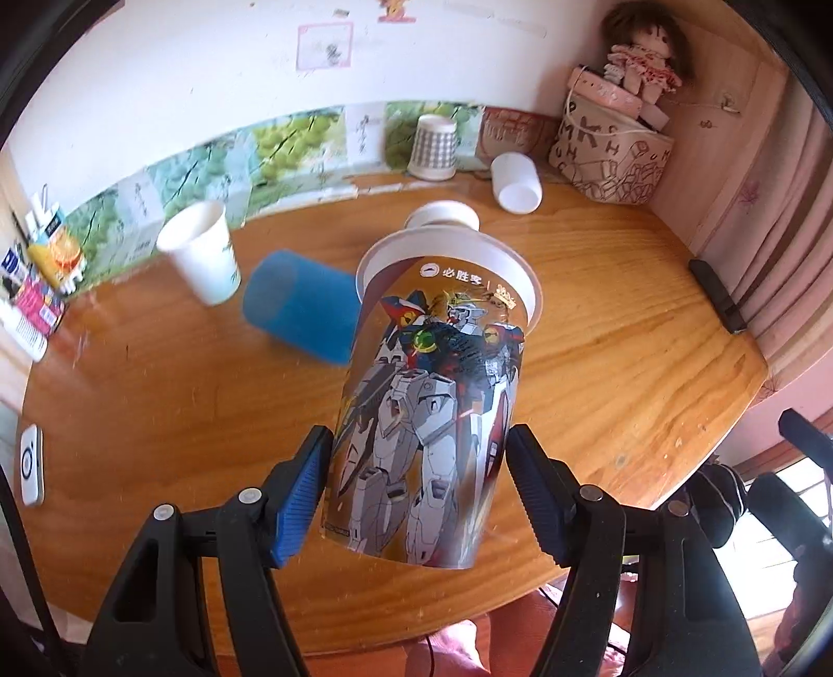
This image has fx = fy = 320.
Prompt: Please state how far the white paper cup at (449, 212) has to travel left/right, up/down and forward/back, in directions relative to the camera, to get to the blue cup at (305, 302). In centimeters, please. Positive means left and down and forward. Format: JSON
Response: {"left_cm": 10.4, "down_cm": 8.3, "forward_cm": -4.4}

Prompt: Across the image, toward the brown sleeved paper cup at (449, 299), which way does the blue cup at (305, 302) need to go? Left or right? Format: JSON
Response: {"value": "right"}

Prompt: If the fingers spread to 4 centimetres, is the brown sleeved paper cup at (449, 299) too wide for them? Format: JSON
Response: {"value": true}

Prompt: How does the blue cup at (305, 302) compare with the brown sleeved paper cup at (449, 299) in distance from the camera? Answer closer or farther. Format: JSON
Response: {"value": "farther"}

